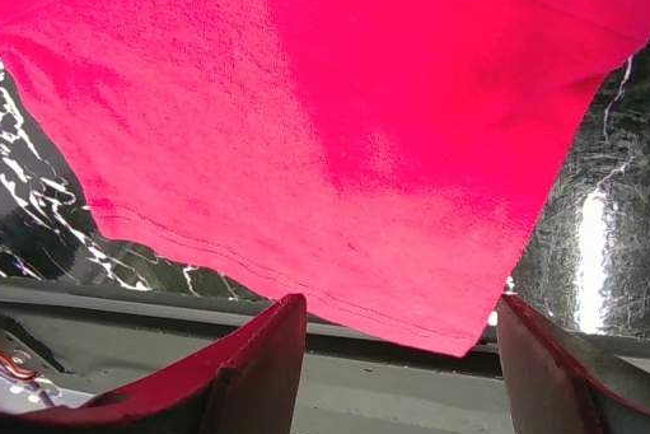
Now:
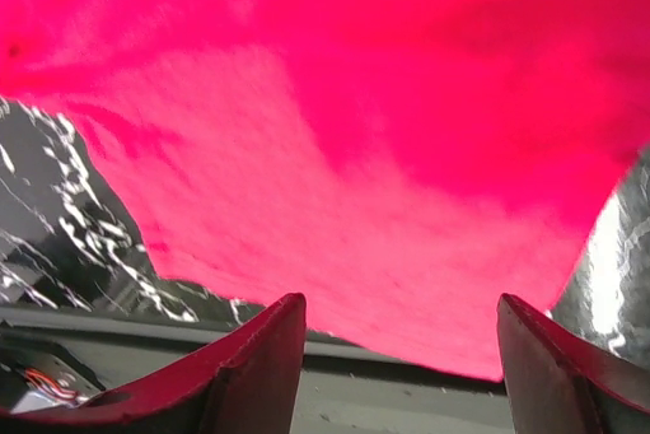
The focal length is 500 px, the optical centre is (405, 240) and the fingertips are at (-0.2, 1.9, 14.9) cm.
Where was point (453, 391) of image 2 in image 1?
[415, 368]
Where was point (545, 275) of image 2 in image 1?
[504, 233]
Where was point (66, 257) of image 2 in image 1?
[11, 219]
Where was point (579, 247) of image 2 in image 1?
[539, 203]
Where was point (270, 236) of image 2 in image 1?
[217, 191]
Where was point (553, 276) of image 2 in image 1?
[513, 235]
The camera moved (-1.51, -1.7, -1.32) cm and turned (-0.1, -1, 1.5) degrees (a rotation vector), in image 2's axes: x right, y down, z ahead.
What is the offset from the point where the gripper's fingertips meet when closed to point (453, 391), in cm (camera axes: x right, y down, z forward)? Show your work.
Same point in image 1: (415, 368)
Lens distortion: small
Corrected for the turn = (415, 368) rotated by (0.1, 1, -1.5) degrees = (427, 367)
Disparity in x = 427 - 453 = -26 px
Pixels from centre = 427 - 405 = 22 px
Depth = (focal length * move right - pixels from centre * move ahead) / disparity = (500 * (-1.51) - 22 * (-1.32)) / (-26) = (-755 - (-29.04)) / (-26) = -725.96 / (-26) = 27.9 cm
Right of the camera = (x - centre x) * depth / focal length = (453 - 405) * 27.9 / 500 = 2.7 cm
Down from the camera = (y - centre y) * depth / focal length = (391 - 240) * 27.9 / 500 = 8.4 cm
From the fingertips = (right, down, depth) - fingertips = (2.7, 8.4, 27.9) - (-0.2, 1.9, 14.9) = (2.9, 6.5, 13.0) cm
Would the fingertips close on that exact spot? no
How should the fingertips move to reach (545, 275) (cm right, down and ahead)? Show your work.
Same point in image 1: (504, 233)
Lens distortion: small
Corrected for the turn = (504, 233) rotated by (0.1, 1, -1.5) degrees = (513, 229)
Disparity in y = 229 - 275 = -46 px
Pixels from centre = 229 - 240 = -11 px
Depth = (focal length * move down - pixels from centre * move ahead) / disparity = (500 * (-1.7) - (-11) * (-1.32)) / (-46) = (-850 - 14.52) / (-46) = -864.52 / (-46) = 18.8 cm
Right of the camera = (x - centre x) * depth / focal length = (545 - 405) * 18.8 / 500 = 5.3 cm
Down from the camera = (y - centre y) * depth / focal length = (275 - 240) * 18.8 / 500 = 1.3 cm
From the fingertips = (right, down, depth) - fingertips = (5.3, 1.3, 18.8) - (-0.2, 1.9, 14.9) = (5.5, -0.6, 3.9) cm
Would the fingertips close on that exact spot? no
